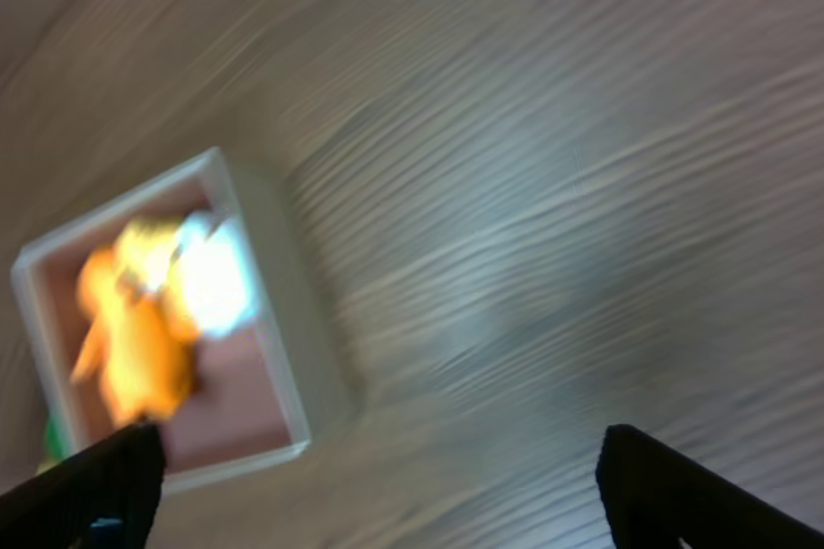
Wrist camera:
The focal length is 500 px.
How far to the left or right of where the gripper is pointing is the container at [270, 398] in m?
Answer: Should be 0.084 m to the left.
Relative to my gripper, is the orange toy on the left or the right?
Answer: It's left for the orange toy.
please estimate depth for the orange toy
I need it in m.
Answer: Estimated at 0.374 m.
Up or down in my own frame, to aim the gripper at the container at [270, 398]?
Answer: It's down in the gripper's frame.
